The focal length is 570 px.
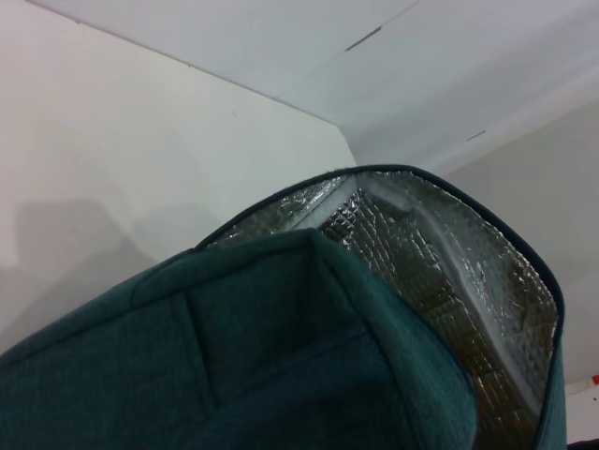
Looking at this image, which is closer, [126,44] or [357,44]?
[126,44]

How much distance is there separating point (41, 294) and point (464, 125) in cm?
99.4

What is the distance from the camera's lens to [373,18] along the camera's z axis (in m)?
0.581

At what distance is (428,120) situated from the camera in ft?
3.301

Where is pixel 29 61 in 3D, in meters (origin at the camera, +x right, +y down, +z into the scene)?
(-0.163, -0.103, 0.355)

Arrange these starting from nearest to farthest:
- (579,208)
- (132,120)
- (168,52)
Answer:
1. (132,120)
2. (168,52)
3. (579,208)

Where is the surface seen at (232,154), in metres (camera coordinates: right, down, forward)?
(-0.057, -0.069, 0.535)

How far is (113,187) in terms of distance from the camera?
0.373m

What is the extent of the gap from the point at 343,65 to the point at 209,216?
29.8cm

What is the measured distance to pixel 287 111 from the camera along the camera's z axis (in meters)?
0.707

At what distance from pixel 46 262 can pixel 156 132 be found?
0.551 feet

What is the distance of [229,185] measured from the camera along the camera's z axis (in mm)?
505

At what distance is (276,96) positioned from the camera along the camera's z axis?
674mm

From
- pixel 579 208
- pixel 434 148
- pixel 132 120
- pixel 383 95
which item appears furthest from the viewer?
pixel 579 208

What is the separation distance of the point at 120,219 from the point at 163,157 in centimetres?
8.5

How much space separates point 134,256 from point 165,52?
21.7 cm

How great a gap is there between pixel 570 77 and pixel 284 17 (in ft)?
2.582

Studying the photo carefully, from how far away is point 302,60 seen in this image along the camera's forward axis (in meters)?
0.610

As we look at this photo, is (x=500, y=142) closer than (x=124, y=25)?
No

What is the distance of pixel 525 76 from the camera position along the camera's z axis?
976 mm

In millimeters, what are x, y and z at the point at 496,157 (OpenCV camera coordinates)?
(519, -179, 1468)

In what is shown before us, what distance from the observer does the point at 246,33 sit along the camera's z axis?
1.688 ft

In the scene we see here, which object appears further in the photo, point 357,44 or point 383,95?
point 383,95
